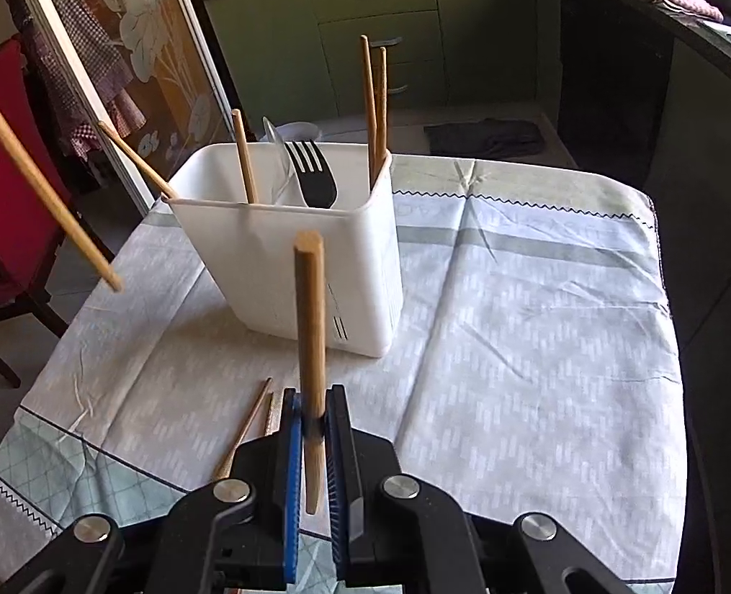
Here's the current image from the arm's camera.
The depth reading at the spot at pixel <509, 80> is 1.7 m.
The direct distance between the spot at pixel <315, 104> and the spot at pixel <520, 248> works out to 1.6 m.
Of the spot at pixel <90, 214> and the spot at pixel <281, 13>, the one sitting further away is the spot at pixel <90, 214>.
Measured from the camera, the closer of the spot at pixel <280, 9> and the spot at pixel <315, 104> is the spot at pixel <280, 9>.
